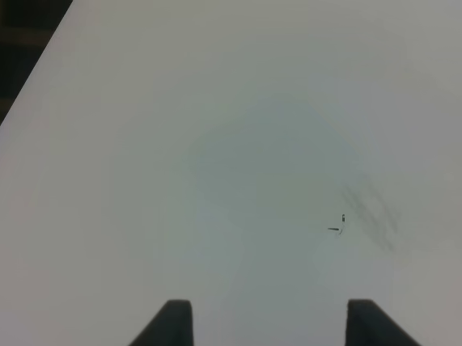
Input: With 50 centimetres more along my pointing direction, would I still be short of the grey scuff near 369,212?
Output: Nope
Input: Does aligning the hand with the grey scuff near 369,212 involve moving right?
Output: Yep
